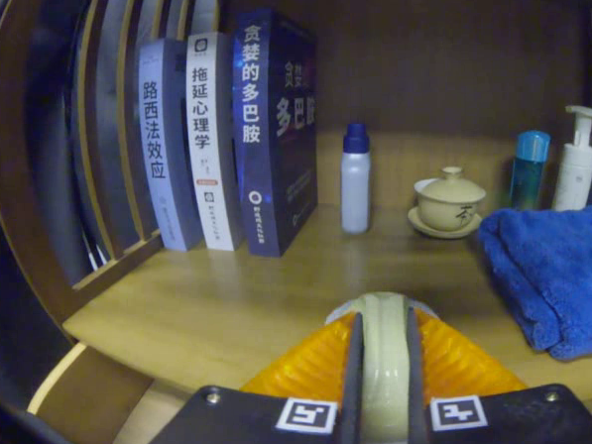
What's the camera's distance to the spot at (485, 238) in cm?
26 centimetres
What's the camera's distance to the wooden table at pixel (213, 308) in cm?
26 centimetres
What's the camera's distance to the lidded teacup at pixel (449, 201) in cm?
30 centimetres
